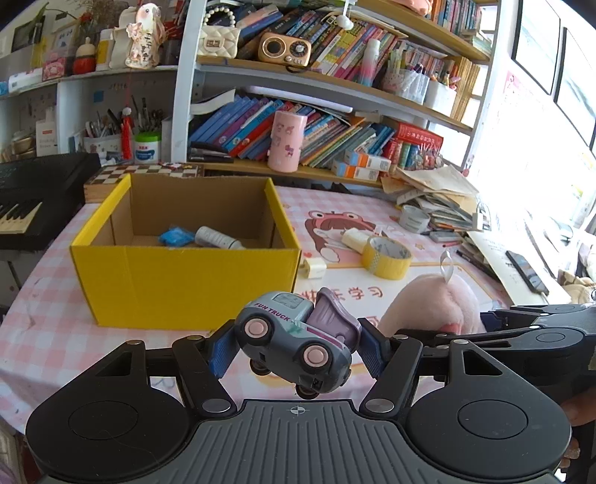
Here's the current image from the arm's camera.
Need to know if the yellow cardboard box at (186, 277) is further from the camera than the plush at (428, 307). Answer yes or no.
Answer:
yes
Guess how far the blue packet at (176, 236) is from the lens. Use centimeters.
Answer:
41.0 centimetres
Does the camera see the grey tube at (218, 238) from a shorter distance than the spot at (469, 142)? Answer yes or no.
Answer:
yes
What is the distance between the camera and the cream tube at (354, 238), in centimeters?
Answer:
52.3 centimetres
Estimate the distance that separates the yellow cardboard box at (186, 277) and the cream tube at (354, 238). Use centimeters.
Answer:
34.8 centimetres
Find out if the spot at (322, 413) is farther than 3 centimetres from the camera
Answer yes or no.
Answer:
yes
